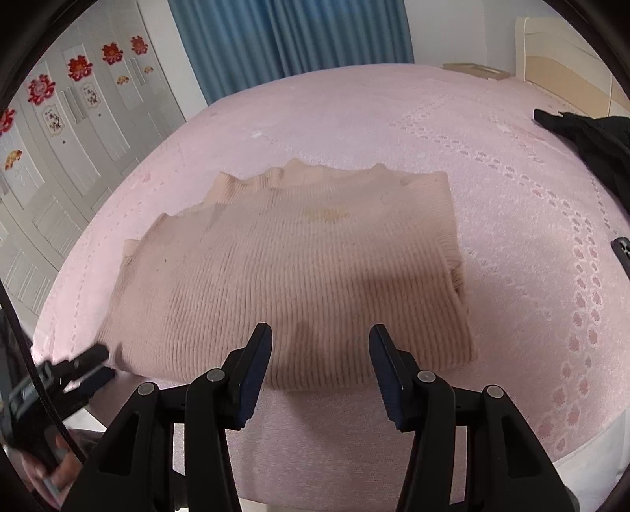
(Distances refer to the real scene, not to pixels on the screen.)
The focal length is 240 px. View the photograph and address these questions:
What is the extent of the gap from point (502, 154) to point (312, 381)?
416mm

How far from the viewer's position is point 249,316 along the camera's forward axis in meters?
0.16

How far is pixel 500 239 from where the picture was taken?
189 millimetres

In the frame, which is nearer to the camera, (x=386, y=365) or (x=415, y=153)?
(x=386, y=365)

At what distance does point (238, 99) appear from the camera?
1.00 m

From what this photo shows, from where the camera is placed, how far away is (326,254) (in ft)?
0.59

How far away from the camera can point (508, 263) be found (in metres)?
0.17

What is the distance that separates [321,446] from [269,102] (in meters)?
0.94

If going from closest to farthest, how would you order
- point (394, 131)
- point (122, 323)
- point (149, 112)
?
point (122, 323) < point (394, 131) < point (149, 112)

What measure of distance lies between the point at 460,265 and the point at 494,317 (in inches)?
2.05

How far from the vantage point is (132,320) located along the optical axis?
7.31 inches

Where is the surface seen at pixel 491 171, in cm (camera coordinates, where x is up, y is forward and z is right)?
(13.5, 25.6, 23.9)

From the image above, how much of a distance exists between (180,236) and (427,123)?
461mm

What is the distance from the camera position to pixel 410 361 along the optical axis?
0.09 metres

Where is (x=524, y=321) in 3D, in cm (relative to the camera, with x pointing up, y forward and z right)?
(-4.3, 13.8, 16.2)

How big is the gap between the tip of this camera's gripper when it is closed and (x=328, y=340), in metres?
0.02

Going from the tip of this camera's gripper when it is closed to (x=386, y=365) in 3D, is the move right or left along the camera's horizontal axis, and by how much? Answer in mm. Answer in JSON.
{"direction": "right", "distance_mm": 26}

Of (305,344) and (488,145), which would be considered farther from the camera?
(488,145)

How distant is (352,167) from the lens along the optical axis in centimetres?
30.8

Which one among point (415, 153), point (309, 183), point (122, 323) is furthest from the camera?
point (415, 153)

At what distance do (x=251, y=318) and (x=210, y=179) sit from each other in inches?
13.42

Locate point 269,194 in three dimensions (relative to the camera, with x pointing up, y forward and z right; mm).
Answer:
(85, 269, -58)

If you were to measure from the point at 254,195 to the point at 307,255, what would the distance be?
140mm

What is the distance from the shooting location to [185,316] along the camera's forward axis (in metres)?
0.17

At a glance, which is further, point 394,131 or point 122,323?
point 394,131

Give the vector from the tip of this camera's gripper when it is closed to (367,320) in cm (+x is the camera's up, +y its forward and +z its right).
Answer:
(0.5, 1.5, 2.8)

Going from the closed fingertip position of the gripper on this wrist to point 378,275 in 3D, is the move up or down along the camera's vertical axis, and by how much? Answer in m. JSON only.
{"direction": "up", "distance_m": 0.032}
